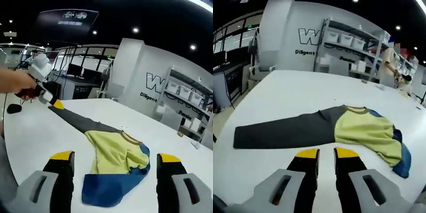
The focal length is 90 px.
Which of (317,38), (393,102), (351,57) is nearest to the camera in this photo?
(393,102)

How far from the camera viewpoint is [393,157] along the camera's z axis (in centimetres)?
19.2

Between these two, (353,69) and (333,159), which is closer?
(333,159)

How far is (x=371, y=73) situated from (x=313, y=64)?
5.300ft

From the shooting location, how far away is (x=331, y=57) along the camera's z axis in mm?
2027

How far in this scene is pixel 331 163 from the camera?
0.199 metres

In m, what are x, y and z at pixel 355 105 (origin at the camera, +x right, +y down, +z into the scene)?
(0.186, -0.006, 0.468)

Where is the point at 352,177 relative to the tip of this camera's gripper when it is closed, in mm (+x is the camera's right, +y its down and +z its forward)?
(11, -2, -77)

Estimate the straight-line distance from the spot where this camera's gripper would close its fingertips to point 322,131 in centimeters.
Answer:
16.0

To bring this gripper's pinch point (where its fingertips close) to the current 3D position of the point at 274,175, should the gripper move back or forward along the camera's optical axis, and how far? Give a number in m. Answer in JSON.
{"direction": "back", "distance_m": 0.072}

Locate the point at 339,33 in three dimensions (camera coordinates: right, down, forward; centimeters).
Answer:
(48.5, -200.2, 197.1)

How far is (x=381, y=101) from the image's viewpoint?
1.918 feet

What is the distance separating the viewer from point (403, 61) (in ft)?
6.968

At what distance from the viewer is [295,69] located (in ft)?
7.820

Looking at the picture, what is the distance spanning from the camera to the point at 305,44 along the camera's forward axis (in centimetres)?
205.3

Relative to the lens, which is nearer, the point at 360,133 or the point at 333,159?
the point at 333,159

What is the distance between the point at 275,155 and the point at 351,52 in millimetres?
2962

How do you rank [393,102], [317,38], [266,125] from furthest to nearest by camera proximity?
1. [317,38]
2. [393,102]
3. [266,125]

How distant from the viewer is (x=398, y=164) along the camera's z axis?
160mm

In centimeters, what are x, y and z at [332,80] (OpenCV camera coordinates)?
(11.0, -22.2, 78.0)

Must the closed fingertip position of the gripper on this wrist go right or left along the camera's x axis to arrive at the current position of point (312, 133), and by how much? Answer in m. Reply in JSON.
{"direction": "left", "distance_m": 0.032}

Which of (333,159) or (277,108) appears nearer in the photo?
(333,159)

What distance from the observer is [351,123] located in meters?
0.319

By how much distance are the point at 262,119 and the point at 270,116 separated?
29 mm

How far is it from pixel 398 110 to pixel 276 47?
7.965 ft

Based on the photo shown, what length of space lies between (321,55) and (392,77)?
1479mm

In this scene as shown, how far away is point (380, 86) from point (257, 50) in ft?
8.166
